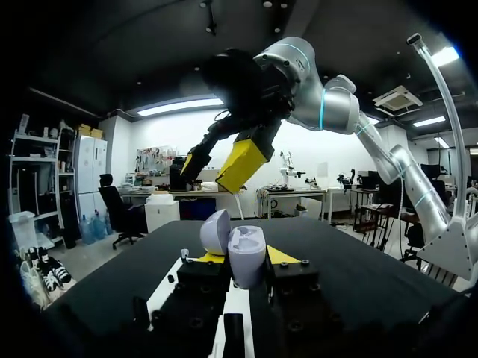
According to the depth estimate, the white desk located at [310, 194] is 227.2 cm from the camera.
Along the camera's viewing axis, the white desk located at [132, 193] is 235.8 cm out.
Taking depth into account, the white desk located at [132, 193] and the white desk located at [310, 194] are 311.6 cm apart.
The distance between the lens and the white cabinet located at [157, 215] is 192.3 cm.
